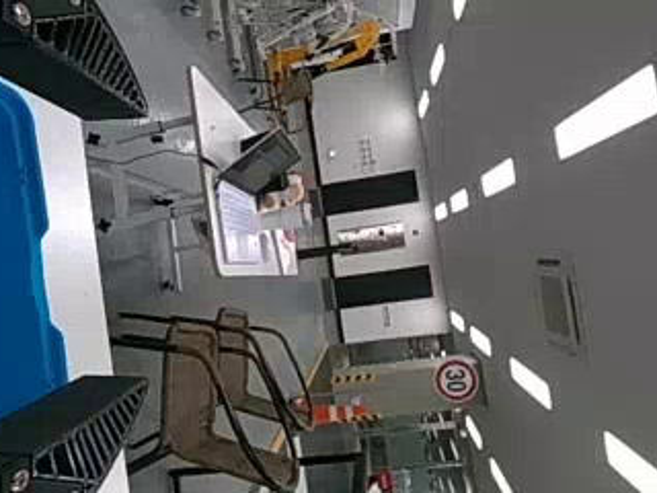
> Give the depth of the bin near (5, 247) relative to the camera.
0.4 metres
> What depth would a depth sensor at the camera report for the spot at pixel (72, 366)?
0.5 metres
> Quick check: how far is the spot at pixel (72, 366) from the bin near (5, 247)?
0.2 metres
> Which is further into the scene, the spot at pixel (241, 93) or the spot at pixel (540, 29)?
the spot at pixel (241, 93)
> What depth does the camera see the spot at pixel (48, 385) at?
0.4 metres
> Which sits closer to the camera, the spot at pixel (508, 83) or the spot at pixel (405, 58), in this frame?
the spot at pixel (508, 83)
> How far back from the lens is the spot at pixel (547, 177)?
4.0 metres
